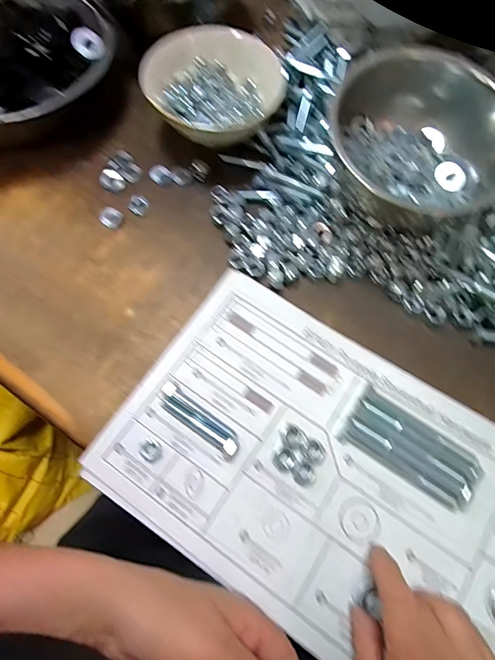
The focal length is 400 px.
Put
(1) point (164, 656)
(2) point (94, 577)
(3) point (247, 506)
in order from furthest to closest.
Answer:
1. (3) point (247, 506)
2. (2) point (94, 577)
3. (1) point (164, 656)

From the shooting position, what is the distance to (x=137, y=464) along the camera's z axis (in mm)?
332

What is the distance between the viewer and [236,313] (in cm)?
38.8

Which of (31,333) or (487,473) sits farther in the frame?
(31,333)

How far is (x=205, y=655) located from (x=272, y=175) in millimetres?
414

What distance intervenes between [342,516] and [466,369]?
178 mm

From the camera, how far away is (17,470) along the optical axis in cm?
86.1

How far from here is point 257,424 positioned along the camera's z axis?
13.74 inches

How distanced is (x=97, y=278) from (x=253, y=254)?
0.528 ft

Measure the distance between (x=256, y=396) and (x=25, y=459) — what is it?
2.427 feet

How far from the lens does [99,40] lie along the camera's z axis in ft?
1.575

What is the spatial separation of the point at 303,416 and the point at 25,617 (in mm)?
232

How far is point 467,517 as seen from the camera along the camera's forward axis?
325mm

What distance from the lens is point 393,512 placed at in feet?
1.064

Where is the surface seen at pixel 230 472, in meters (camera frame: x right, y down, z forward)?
(-0.014, 0.118, 0.333)

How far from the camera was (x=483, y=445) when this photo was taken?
34.6cm

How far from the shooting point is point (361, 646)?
10.61 inches

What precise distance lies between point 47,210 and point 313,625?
1.500 ft

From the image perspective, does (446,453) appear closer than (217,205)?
Yes

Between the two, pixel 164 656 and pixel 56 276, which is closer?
pixel 164 656

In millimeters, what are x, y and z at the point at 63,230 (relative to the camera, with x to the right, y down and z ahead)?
(-195, -105, 426)

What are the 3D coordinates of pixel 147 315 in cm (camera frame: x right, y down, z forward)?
(-9.8, -1.4, 39.6)

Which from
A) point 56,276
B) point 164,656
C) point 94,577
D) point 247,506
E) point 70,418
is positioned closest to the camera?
point 164,656
